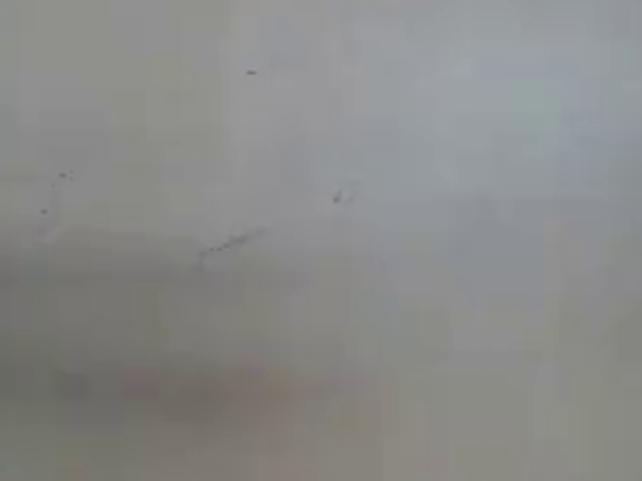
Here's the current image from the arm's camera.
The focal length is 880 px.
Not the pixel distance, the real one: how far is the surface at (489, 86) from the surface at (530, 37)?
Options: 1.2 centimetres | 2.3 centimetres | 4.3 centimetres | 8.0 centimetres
4.3 centimetres
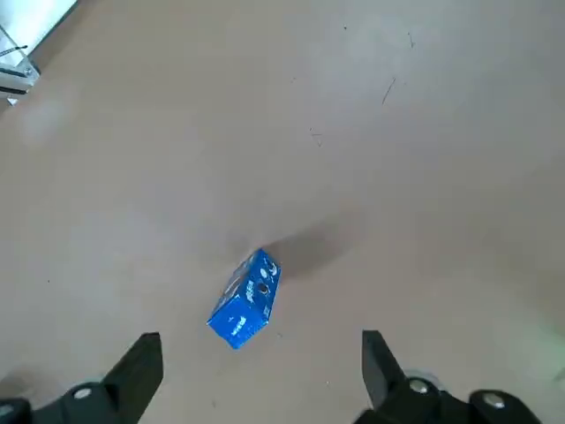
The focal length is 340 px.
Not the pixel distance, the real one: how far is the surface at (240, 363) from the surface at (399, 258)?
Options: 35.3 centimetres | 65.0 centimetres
35.3 centimetres
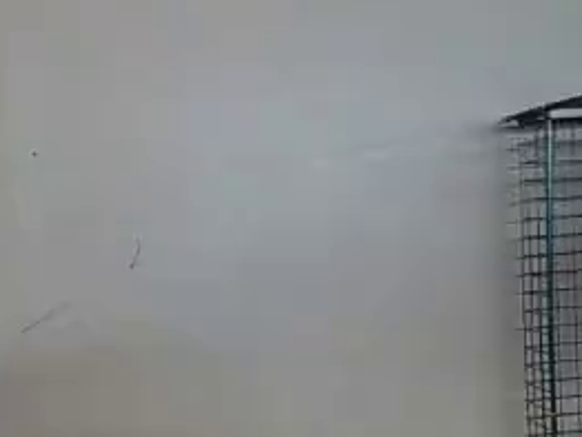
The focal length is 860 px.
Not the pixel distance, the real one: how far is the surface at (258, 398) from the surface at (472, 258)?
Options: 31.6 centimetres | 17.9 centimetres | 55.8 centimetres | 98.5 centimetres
17.9 centimetres
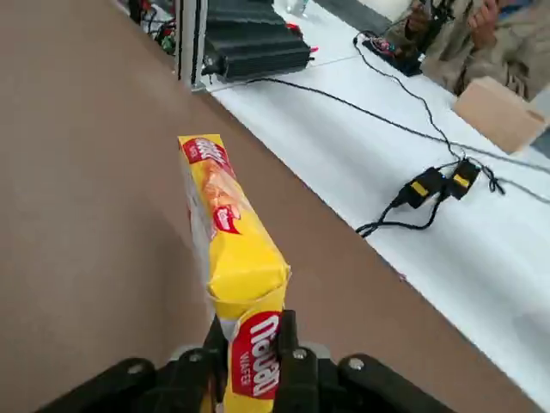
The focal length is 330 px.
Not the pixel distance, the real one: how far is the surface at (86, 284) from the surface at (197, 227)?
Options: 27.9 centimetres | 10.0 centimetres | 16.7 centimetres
27.9 centimetres
